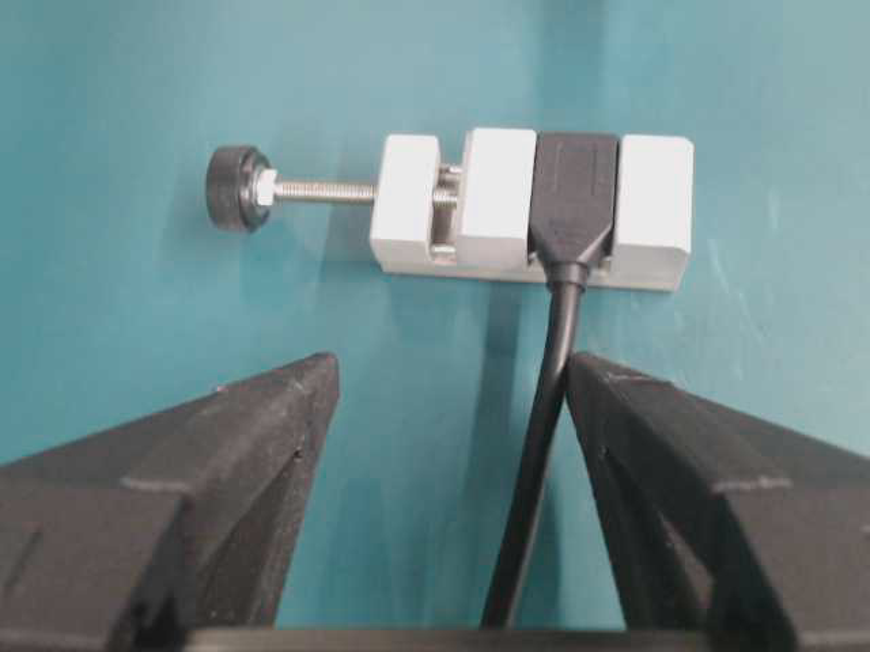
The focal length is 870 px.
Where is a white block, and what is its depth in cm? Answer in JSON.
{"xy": [499, 155], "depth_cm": 17.2}
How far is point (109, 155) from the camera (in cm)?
21.5
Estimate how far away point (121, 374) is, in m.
0.191
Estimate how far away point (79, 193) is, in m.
0.211
